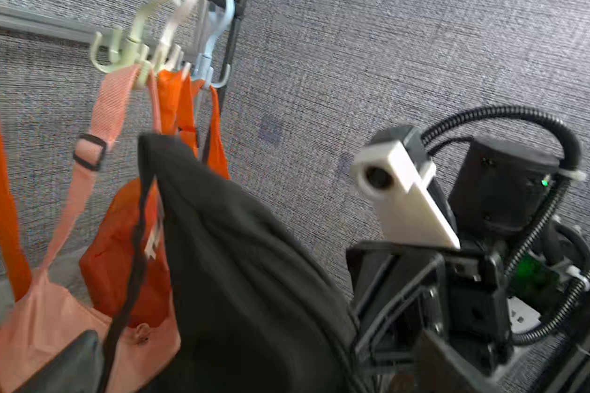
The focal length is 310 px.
Prompt: Is the pink fabric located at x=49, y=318 on the left or right of the gripper as seen in the photo? Tell me briefly.
Response: Going by the photo, left.

Prompt: left or right to line up w/ the pink strap located at x=108, y=115? Tell me briefly.
Response: I'm going with left.

Prompt: Quick one: depth of the pink fabric? [mm] Tell me briefly.
Response: I'd say 324 mm.

Prompt: Along the gripper's forward direction, how far do the fingertips have left to the pink strap located at x=108, y=115? [mm] Tell me briefly.
Response: It's 241 mm.

